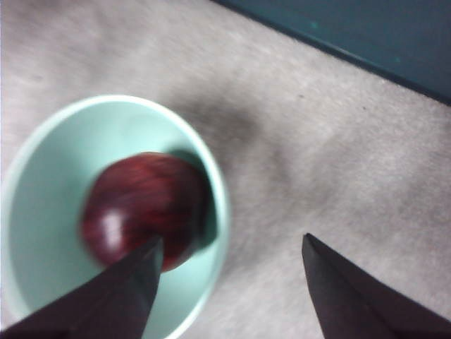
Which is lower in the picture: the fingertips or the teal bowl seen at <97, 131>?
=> The fingertips are lower in the picture.
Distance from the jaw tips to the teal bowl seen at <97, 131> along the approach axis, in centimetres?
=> Looking down the gripper's axis, the fingertips are behind the teal bowl seen at <97, 131> by 6.5 cm.
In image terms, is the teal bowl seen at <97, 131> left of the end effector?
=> yes
